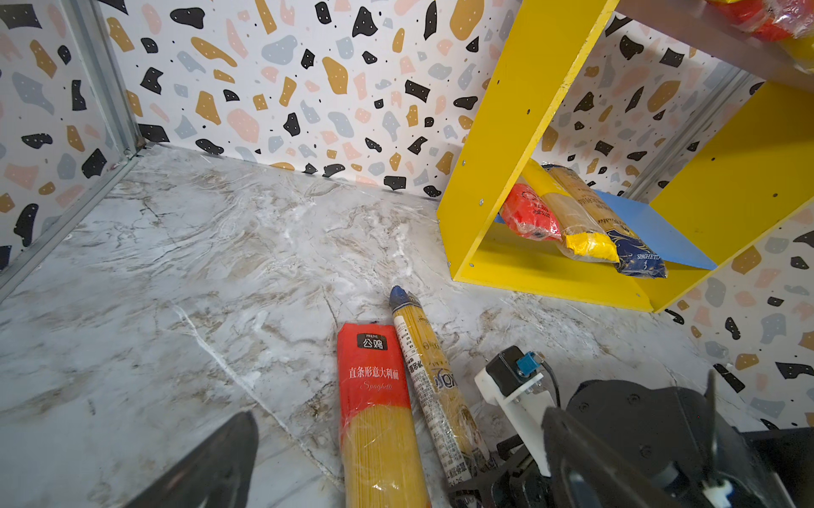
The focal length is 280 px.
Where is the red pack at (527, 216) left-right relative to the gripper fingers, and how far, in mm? For the red pack at (527, 216): 174 mm right.
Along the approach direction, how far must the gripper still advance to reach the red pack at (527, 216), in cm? Roughly 30.9 cm.
